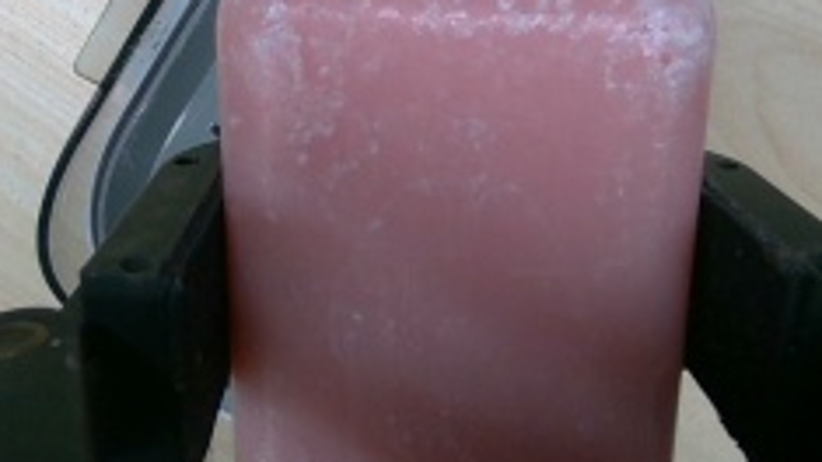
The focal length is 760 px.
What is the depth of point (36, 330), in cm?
6.8
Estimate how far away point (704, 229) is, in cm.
8.5
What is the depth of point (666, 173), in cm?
7.3
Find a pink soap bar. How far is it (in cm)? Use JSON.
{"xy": [463, 92], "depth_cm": 7.2}
